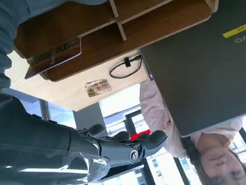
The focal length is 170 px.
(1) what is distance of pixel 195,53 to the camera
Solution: 303 mm
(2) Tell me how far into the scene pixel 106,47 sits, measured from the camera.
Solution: 192 mm
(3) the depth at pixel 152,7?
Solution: 164 mm
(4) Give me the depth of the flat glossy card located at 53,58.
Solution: 157 mm
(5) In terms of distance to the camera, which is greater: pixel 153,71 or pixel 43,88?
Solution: Pixel 43,88
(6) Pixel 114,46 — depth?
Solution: 190 mm
